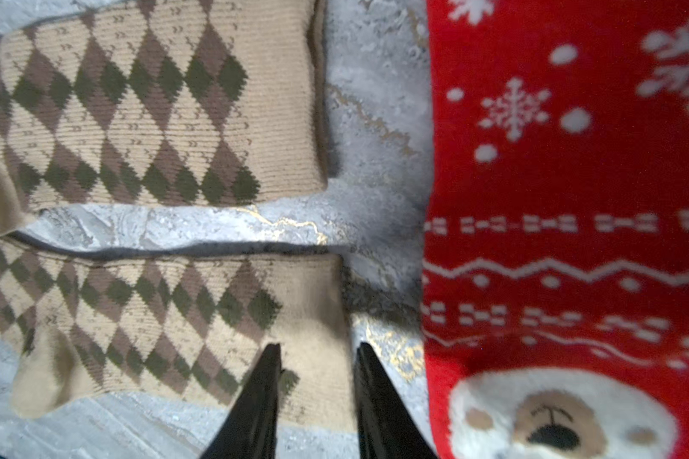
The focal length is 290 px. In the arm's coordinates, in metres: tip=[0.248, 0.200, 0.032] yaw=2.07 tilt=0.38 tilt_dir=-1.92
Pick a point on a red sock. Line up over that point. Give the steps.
Red sock: pixel (566, 168)
Going straight down, the gripper lands at: (337, 325)
Error right in the picture ≈ 0.065 m
Error up in the picture ≈ 0.061 m
Picture right, in the arm's axes = (cos(yaw), sin(yaw)) = (cos(2.07), sin(2.07)) = (-0.479, 0.878)
Picture up, in the arm's axes = (-sin(yaw), cos(yaw)) = (-0.878, -0.479)
Move = error right × picture right + error up × picture up = 0.065 × (-0.479, 0.878) + 0.061 × (-0.878, -0.479) = (-0.085, 0.028) m
Target = tip + move = (0.248, 0.200) + (-0.085, 0.028) = (0.163, 0.228) m
Length of the move = √((-0.085)² + 0.028²) = 0.089 m
Lined up to begin with (within 0.02 m)? 0.089 ≥ 0.02, so no
